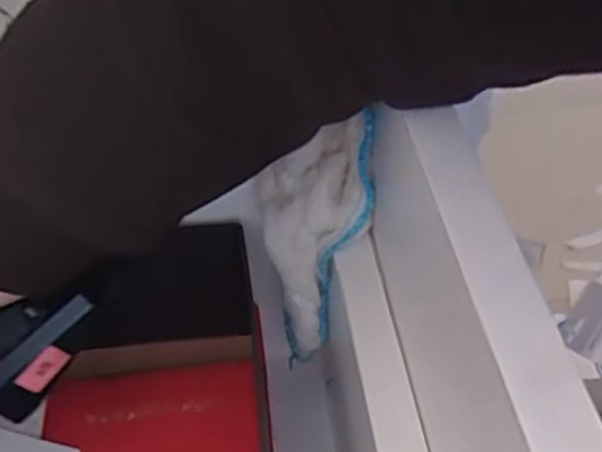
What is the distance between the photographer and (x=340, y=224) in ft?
0.989

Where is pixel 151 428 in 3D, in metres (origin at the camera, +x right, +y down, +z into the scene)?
(-0.085, 0.115, 0.380)

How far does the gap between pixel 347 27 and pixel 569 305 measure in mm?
802

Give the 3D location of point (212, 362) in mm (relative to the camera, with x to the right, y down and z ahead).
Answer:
(-55, 85, 418)

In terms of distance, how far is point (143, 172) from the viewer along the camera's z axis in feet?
0.827

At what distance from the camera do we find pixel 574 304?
3.064 feet

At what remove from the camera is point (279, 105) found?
24.5 cm

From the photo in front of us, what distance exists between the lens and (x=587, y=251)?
1004mm

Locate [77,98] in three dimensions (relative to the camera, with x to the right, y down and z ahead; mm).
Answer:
(-77, -42, 248)

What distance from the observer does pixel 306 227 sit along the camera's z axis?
307mm

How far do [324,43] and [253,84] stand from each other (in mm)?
27

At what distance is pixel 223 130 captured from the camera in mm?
247

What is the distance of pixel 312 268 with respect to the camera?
0.318 meters

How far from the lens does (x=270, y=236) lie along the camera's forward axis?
0.321 meters
